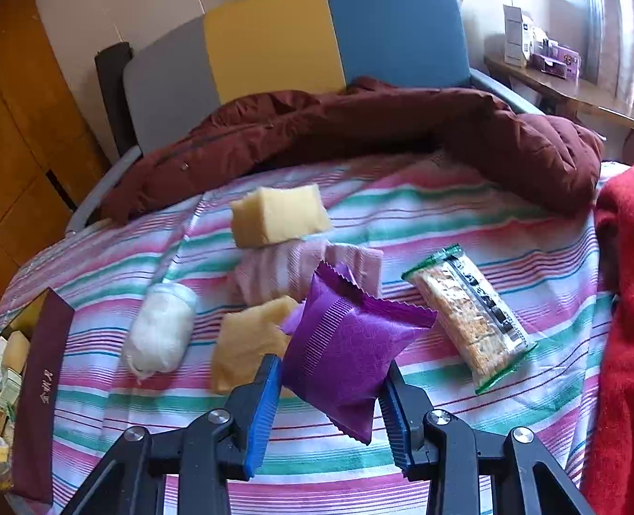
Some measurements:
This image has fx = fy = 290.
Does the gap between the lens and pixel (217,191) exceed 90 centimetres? No
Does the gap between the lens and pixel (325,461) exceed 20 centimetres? No
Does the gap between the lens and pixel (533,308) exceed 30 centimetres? No
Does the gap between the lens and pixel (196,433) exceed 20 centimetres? No
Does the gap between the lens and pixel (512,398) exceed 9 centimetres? Yes
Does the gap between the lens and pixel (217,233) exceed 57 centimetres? No
